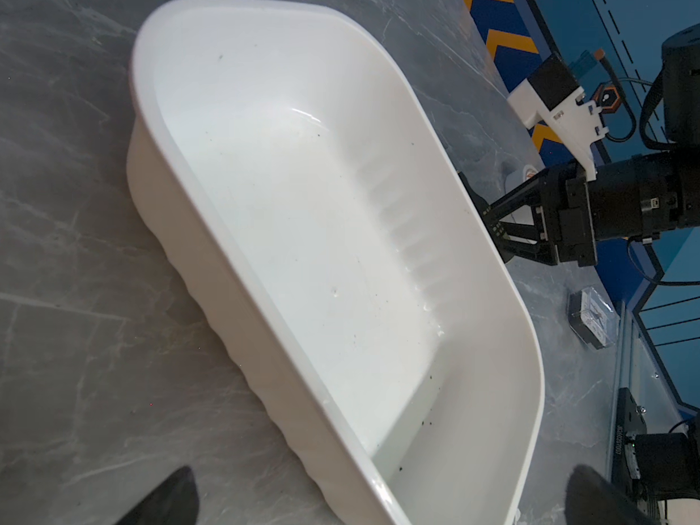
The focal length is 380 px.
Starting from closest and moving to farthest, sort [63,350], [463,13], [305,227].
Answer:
1. [63,350]
2. [305,227]
3. [463,13]

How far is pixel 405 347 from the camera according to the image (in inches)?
10.02

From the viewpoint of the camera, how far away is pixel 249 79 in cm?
20.9

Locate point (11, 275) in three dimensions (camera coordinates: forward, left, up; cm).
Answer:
(14.6, 11.6, -0.5)

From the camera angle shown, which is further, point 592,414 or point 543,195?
point 592,414

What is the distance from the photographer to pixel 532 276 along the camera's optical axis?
0.431 m

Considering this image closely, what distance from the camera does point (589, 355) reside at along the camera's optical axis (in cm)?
47.3

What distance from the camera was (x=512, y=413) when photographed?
0.724 feet

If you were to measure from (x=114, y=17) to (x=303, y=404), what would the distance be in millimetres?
197

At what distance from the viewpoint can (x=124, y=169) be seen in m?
0.181

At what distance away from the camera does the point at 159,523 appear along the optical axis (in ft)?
0.260

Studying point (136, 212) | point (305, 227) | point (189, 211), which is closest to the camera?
point (189, 211)

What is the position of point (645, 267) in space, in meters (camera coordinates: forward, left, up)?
(0.647, -0.545, -0.009)

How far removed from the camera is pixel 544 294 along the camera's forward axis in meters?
0.437

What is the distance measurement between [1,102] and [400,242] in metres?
0.207

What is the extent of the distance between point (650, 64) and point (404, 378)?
605 millimetres

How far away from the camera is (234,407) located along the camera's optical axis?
0.577 feet

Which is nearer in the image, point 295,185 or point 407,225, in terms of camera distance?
point 295,185

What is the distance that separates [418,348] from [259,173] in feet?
0.486

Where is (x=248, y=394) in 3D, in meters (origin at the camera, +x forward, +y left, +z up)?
(0.182, 0.046, -0.057)

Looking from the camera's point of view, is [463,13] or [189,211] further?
[463,13]

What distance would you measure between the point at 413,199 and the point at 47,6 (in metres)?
0.201
